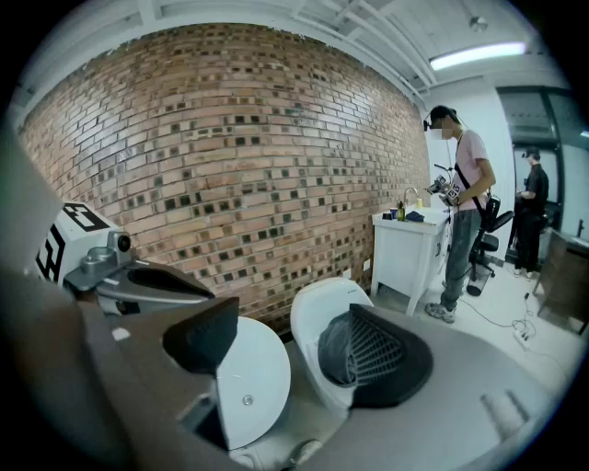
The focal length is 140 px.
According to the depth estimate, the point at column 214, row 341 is 2.1 in from the camera.
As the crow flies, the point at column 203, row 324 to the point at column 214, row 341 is 0.7 in.
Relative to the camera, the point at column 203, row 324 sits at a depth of 1.8 in.
